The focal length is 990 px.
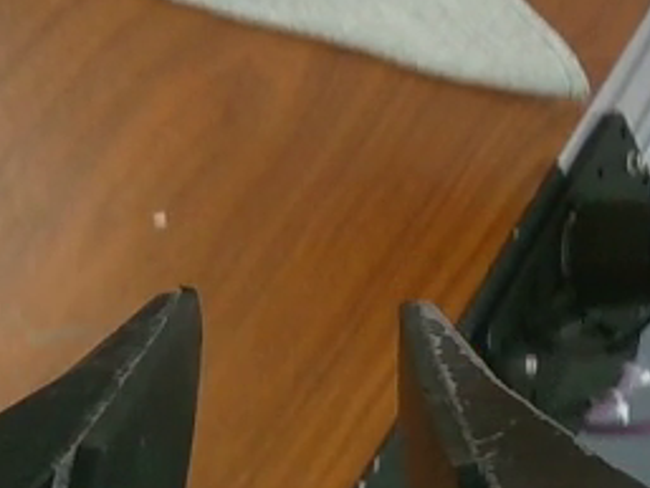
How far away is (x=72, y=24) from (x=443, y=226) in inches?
8.93

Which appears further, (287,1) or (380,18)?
(380,18)

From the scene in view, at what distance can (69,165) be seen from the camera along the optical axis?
1.156 ft

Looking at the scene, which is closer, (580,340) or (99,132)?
(99,132)

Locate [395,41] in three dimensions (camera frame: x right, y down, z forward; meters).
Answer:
(0.034, -0.098, 0.470)

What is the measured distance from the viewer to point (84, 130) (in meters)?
0.356

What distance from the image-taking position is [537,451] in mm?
89

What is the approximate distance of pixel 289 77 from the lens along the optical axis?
16.84 inches

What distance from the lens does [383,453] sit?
0.468m

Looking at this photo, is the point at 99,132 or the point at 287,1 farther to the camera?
the point at 287,1

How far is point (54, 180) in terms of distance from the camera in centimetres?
34.8

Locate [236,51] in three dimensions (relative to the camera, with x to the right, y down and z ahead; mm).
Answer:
(-37, -80, 406)

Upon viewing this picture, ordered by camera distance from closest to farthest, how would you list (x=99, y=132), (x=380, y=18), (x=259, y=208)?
(x=99, y=132) → (x=259, y=208) → (x=380, y=18)

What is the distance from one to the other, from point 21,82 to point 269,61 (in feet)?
0.381

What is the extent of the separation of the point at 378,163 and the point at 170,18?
0.432 feet

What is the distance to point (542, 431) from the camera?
95 mm

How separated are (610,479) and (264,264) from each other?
33.9 centimetres

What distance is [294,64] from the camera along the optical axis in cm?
43.0

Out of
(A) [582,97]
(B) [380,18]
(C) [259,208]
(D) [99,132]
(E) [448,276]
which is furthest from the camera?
(A) [582,97]

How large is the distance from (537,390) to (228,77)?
0.837ft

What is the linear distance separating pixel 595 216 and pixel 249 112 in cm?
23.2

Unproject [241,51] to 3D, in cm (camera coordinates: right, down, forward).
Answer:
(-3.5, -8.1, 40.8)

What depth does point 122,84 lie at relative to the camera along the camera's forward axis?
36.8 cm
